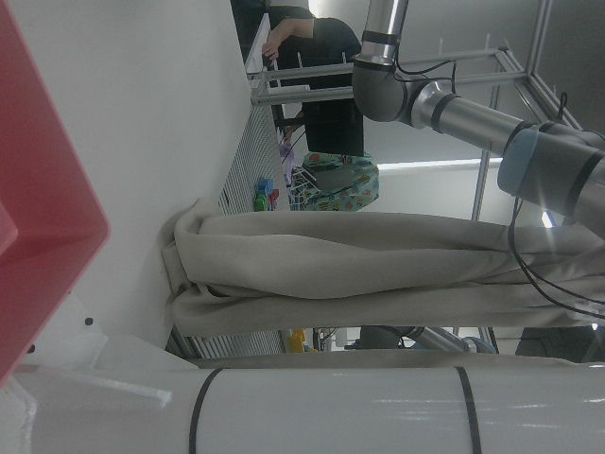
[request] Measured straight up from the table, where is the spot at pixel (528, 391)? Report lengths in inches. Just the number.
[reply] 20.0
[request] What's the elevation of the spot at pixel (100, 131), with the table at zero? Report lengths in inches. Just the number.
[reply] 0.0
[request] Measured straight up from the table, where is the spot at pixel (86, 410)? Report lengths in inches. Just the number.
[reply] 2.9
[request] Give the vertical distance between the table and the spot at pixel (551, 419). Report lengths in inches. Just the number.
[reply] 20.5
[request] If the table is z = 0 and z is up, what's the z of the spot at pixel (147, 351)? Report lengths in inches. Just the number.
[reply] 3.4
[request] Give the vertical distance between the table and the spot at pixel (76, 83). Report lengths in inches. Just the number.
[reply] 0.0
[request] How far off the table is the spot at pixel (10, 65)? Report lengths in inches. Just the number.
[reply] 3.4
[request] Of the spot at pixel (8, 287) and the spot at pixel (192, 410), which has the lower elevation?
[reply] spot at pixel (8, 287)
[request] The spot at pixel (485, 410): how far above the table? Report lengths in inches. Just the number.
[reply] 18.3
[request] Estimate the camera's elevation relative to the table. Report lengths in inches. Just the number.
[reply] 14.4
